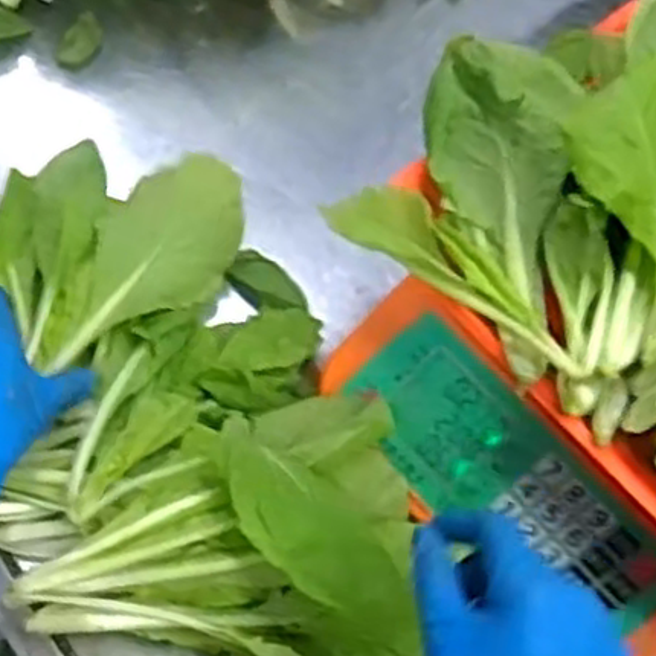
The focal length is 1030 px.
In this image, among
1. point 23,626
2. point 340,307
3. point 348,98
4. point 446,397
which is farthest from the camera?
point 348,98

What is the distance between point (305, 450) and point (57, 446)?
142 millimetres

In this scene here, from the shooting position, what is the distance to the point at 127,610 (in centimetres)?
52.9

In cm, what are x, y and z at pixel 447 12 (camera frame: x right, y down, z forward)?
(8.1, -22.1, 77.8)

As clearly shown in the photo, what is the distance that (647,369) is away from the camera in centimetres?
49.7

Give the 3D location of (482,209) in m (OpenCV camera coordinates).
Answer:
(0.076, -0.058, 0.543)

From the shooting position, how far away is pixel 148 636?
20.85 inches

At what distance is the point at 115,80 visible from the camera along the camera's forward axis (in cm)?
72.6

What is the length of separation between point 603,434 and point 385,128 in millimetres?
317

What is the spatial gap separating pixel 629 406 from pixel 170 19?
0.460m

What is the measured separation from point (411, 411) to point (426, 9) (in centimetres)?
33.8

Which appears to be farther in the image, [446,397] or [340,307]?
[340,307]

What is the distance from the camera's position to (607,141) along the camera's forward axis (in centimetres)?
49.7

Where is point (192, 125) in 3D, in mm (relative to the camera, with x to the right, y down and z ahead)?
(-93, -137, 717)

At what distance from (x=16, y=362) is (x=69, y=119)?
0.745 ft

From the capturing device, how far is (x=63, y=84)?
715mm

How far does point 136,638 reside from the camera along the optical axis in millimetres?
542

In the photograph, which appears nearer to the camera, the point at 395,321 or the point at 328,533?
the point at 328,533

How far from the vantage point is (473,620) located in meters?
0.421

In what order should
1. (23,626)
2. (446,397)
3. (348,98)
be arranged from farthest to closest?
(348,98), (446,397), (23,626)

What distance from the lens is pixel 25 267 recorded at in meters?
0.619

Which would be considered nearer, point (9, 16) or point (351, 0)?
point (9, 16)

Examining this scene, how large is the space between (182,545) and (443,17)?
44.7 centimetres
